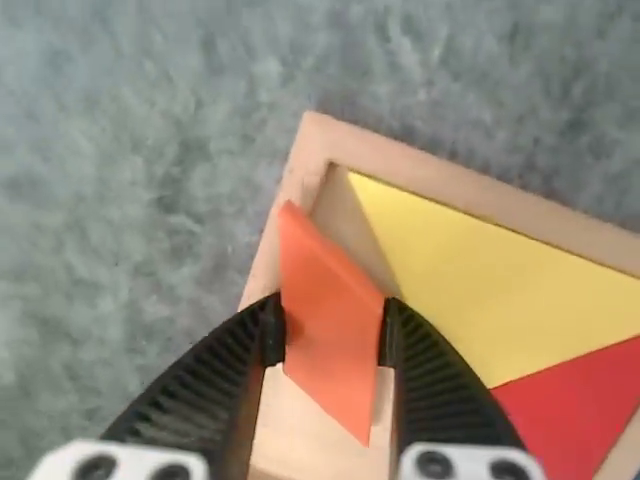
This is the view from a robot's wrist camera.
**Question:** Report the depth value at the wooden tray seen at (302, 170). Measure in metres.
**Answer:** 0.118 metres.

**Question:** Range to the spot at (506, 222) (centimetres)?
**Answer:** 11.8 centimetres.

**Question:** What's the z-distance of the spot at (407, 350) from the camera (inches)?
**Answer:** 4.1 inches.

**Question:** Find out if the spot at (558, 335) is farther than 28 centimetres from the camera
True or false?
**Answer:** False.

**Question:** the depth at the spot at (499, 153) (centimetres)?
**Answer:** 12.3 centimetres.

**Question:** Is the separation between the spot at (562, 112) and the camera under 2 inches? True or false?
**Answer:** False.

